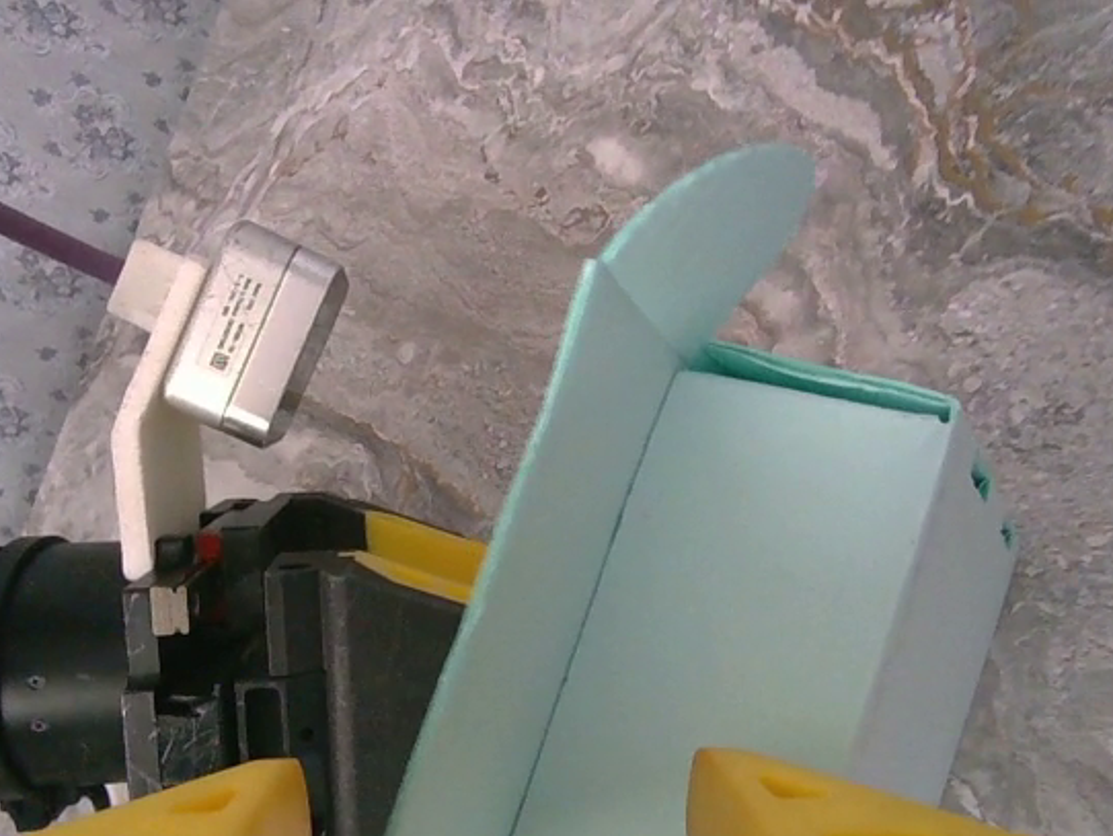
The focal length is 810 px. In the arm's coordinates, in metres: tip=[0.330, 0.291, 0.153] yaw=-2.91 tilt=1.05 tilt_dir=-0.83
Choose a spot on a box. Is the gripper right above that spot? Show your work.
Box: at (754, 592)
Spot straight below the gripper: (620, 799)
Error right in the image ≈ 0.023 m
Error up in the image ≈ 0.025 m
Image right, in the arm's axes = (cos(yaw), sin(yaw)) = (cos(-2.91), sin(-2.91)) = (-0.973, -0.230)
Image up, in the arm's axes = (-sin(yaw), cos(yaw)) = (0.230, -0.973)
Move = error right * image right + error up * image up = 0.023 * (-0.973, -0.230) + 0.025 * (0.230, -0.973) = (-0.017, -0.030) m
Target = tip + move = (0.330, 0.291) + (-0.017, -0.030) = (0.313, 0.261) m
Distance to move = sqrt((-0.017)^2 + (-0.030)^2) = 0.034 m
Lined up (within 0.02 m)? 0.034 >= 0.02, so no
